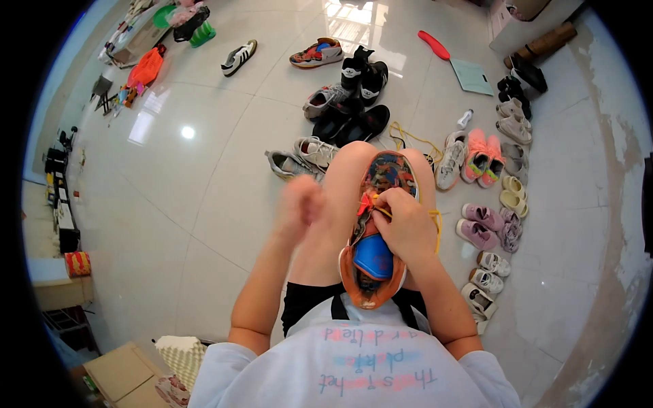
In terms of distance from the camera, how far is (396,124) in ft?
3.027

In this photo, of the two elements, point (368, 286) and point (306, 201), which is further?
point (368, 286)

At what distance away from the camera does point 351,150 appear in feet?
1.428

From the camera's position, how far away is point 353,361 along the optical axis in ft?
0.718

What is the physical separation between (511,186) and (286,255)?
3.833 feet

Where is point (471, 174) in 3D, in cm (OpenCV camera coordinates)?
(61.0, -14.2, 83.6)

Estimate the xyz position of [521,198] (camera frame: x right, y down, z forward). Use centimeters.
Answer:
(101.6, -3.9, 85.2)

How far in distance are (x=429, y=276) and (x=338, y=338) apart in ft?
0.530

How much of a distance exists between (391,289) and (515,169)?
124.1cm

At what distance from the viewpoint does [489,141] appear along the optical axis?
0.854 meters

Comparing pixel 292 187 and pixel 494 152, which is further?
pixel 494 152

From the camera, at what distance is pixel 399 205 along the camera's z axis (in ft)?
0.969

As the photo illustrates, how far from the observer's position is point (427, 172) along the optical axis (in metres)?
0.410

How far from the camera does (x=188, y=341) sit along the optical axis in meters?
0.611

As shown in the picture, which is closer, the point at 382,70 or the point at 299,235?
the point at 299,235

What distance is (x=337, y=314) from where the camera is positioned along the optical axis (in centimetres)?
34.0

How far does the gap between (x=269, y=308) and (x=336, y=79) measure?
3.466ft

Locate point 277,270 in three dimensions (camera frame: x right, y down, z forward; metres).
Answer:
(-0.104, 0.107, 0.318)

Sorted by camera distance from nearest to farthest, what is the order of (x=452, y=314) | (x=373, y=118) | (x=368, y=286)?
(x=452, y=314) < (x=368, y=286) < (x=373, y=118)

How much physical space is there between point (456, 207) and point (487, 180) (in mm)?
221

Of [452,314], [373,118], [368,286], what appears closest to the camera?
[452,314]

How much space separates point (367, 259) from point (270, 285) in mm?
168

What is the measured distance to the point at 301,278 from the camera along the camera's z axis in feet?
1.383
